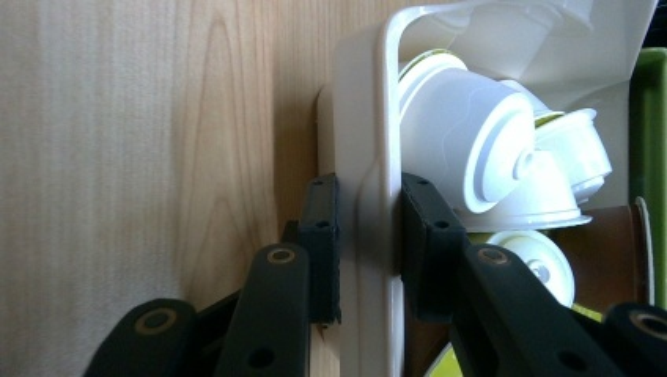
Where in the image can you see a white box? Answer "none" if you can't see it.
<370, 195>
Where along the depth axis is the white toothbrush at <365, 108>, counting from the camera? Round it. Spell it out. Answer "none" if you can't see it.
none
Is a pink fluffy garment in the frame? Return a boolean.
False
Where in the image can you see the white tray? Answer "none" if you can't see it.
<370, 157>
